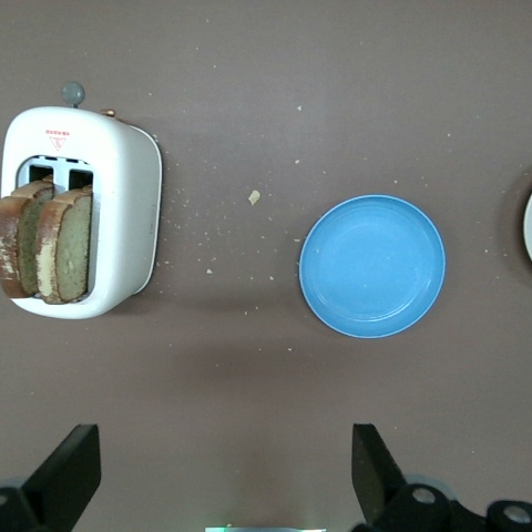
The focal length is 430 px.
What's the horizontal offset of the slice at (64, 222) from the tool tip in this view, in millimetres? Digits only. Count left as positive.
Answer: +161
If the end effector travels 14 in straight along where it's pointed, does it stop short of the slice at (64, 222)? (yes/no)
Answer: no
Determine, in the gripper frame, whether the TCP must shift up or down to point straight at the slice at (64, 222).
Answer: up
